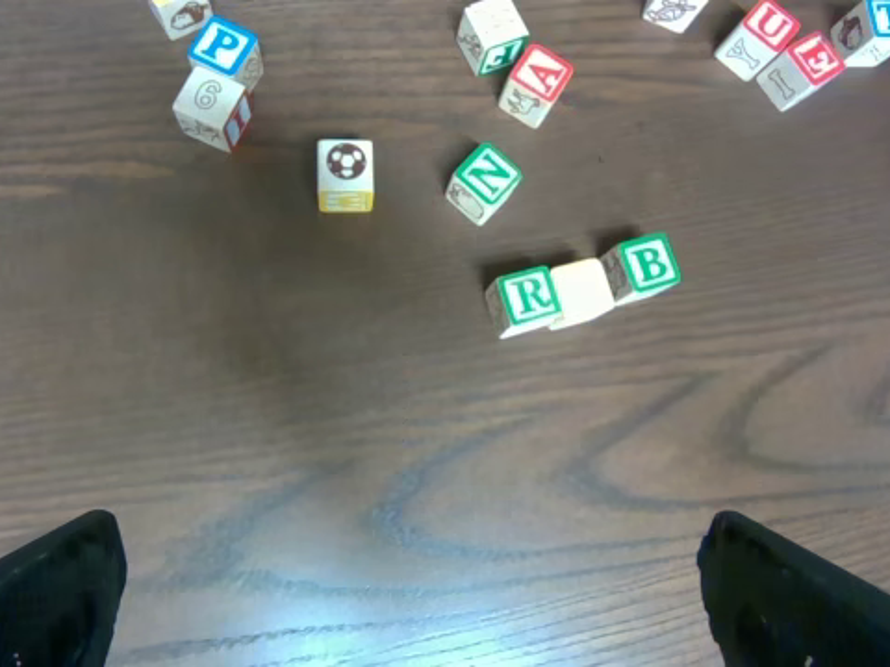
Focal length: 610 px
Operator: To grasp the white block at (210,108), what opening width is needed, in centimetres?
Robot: 3.9 centimetres
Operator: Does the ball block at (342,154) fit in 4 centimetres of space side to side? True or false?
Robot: True
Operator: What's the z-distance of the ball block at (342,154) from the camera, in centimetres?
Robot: 32.5 centimetres
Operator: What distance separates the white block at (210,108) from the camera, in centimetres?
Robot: 32.3 centimetres
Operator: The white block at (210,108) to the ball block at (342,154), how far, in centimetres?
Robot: 7.5 centimetres
